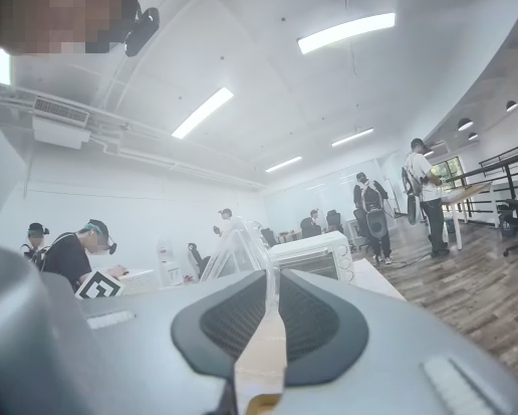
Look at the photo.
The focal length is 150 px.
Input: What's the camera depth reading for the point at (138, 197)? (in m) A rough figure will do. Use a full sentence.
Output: The depth of the point at (138, 197) is 2.6 m.
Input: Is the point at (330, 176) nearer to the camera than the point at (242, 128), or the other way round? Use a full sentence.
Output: In this photo, of the point at (242, 128) and the point at (330, 176), the one closer to the camera is the point at (242, 128).
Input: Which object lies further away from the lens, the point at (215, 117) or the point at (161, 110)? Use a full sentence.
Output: Comparing the point at (161, 110) and the point at (215, 117), the more distant object is the point at (215, 117).
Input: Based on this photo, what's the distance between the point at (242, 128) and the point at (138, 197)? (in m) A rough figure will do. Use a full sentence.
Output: The Euclidean distance from the point at (242, 128) to the point at (138, 197) measures 2.9 m.
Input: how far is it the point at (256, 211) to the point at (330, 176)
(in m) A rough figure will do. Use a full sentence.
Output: Measured point to point, the point at (256, 211) and the point at (330, 176) are 2.9 m apart.
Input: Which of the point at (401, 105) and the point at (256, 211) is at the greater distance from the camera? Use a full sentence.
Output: Depth comparison of the point at (401, 105) and the point at (256, 211): the farther is the point at (256, 211).
